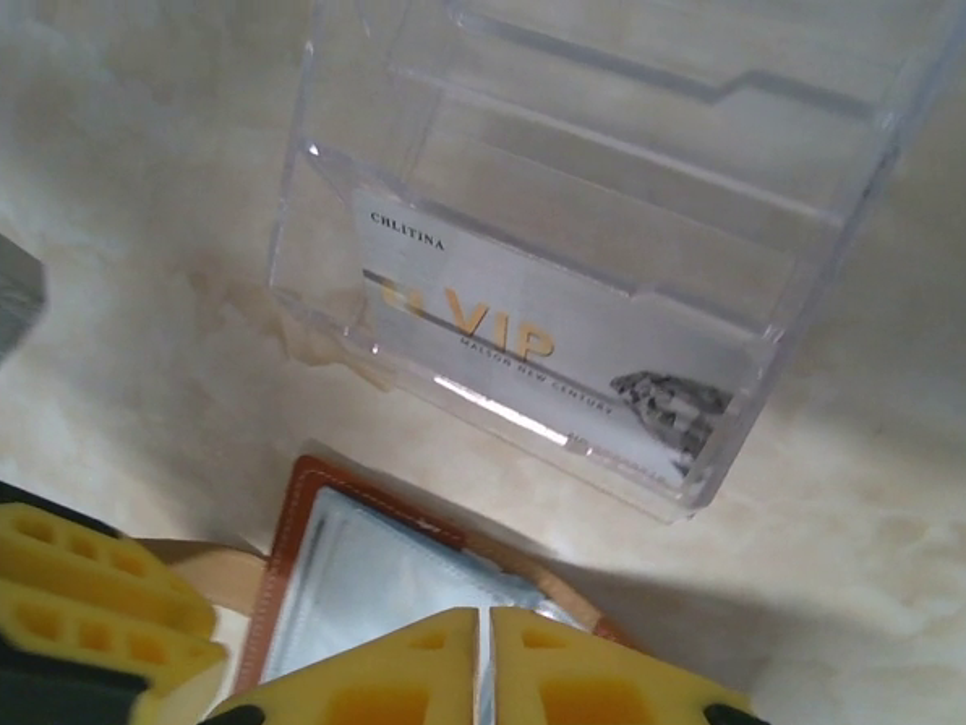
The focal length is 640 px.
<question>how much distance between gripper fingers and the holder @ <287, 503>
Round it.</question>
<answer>12 centimetres</answer>
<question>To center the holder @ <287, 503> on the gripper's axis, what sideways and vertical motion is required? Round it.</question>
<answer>6 centimetres left, then 4 centimetres down</answer>
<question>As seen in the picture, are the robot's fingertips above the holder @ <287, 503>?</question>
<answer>no</answer>
